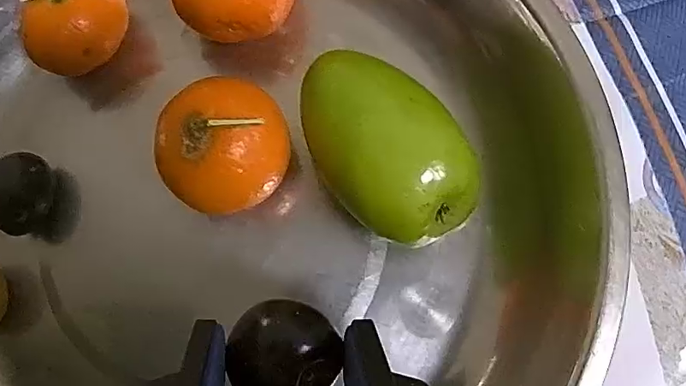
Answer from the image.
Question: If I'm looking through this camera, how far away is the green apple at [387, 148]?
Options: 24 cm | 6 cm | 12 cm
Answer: 12 cm

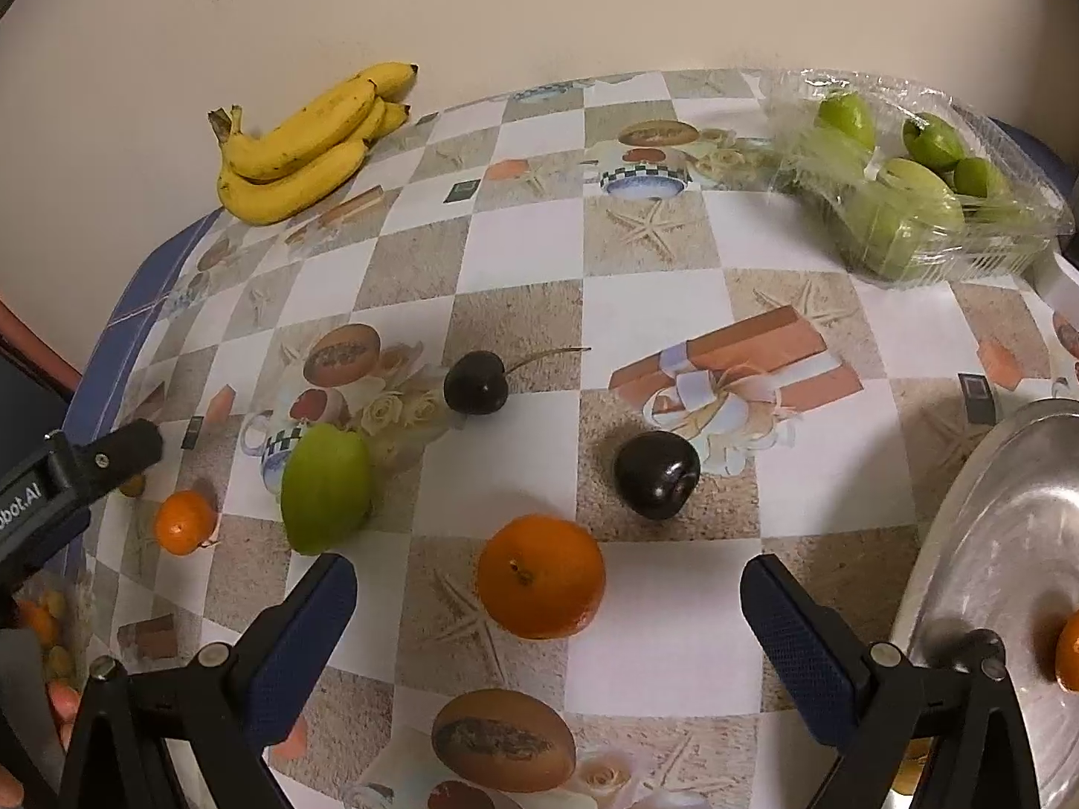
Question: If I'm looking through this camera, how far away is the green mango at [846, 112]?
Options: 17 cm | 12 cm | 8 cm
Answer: 17 cm

